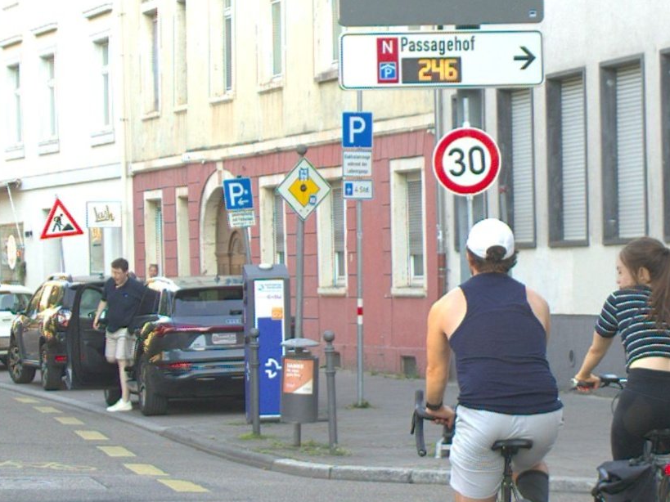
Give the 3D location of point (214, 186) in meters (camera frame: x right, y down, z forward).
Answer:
(-2.13, -1.14, 49.88)

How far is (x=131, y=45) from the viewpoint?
56984 mm

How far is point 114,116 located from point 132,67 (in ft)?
3.76

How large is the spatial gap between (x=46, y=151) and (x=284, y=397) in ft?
109

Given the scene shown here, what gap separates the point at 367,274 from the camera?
141 ft

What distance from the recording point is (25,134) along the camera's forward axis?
6374 cm

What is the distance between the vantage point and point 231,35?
48.8 meters

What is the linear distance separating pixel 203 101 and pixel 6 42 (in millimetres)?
15033

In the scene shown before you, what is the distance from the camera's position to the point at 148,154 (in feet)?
181

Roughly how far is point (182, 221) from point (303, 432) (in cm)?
2613

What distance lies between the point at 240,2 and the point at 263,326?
1693 centimetres

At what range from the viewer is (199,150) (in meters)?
51.8

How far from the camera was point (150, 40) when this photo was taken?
180 feet

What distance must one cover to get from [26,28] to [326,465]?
41.0 m

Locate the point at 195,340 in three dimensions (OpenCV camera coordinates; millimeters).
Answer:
(-1603, 1022, 32219)

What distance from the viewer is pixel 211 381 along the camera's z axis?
106ft

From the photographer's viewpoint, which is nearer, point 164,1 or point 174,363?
point 174,363

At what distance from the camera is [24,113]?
6394cm

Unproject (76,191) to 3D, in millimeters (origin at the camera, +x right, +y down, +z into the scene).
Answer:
(-5552, -1275, 60188)
